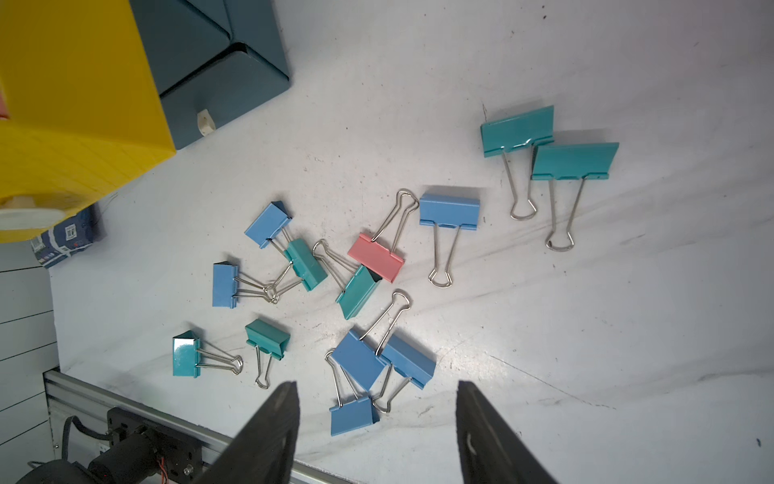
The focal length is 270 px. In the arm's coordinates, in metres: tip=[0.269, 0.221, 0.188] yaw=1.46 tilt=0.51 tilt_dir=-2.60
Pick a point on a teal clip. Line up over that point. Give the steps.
Teal clip: pixel (562, 162)
Spot straight below the gripper: (437, 289)
Error right in the picture ≈ 0.093 m
Error up in the picture ≈ 0.102 m
Picture right, in the arm's axes = (cos(yaw), sin(yaw)) = (cos(1.46), sin(1.46)) = (0.111, 0.994)
Picture up, in the arm's axes = (-sin(yaw), cos(yaw)) = (-0.994, 0.111)
Move = error right × picture right + error up × picture up = 0.093 × (0.111, 0.994) + 0.102 × (-0.994, 0.111) = (-0.091, 0.104) m
Target = tip + move = (0.269, 0.221) + (-0.091, 0.104) = (0.178, 0.325) m
Distance to move = √((-0.091)² + 0.104²) = 0.138 m
Lined up already (within 0.02 m)? 0.138 ≥ 0.02, so no
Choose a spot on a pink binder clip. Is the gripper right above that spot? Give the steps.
Pink binder clip: pixel (372, 254)
Spot straight below the gripper: (437, 289)
Error right in the picture ≈ -0.062 m
Error up in the picture ≈ 0.029 m
Picture right, in the arm's axes = (cos(yaw), sin(yaw)) = (cos(1.46), sin(1.46)) = (0.111, 0.994)
Picture up, in the arm's axes = (-sin(yaw), cos(yaw)) = (-0.994, 0.111)
Move = error right × picture right + error up × picture up = -0.062 × (0.111, 0.994) + 0.029 × (-0.994, 0.111) = (-0.036, -0.058) m
Target = tip + move = (0.269, 0.221) + (-0.036, -0.058) = (0.233, 0.163) m
Distance to move = √((-0.036)² + (-0.058)²) = 0.068 m
Lined up (within 0.02 m)? 0.068 ≥ 0.02, so no
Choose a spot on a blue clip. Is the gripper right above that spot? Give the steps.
Blue clip: pixel (272, 219)
Spot straight below the gripper: (437, 289)
Error right in the picture ≈ -0.177 m
Error up in the picture ≈ 0.061 m
Picture right, in the arm's axes = (cos(yaw), sin(yaw)) = (cos(1.46), sin(1.46)) = (0.111, 0.994)
Picture up, in the arm's axes = (-sin(yaw), cos(yaw)) = (-0.994, 0.111)
Move = error right × picture right + error up × picture up = -0.177 × (0.111, 0.994) + 0.061 × (-0.994, 0.111) = (-0.080, -0.169) m
Target = tip + move = (0.269, 0.221) + (-0.080, -0.169) = (0.189, 0.052) m
Distance to move = √((-0.080)² + (-0.169)²) = 0.187 m
Lined up (within 0.02 m)? 0.187 ≥ 0.02, so no
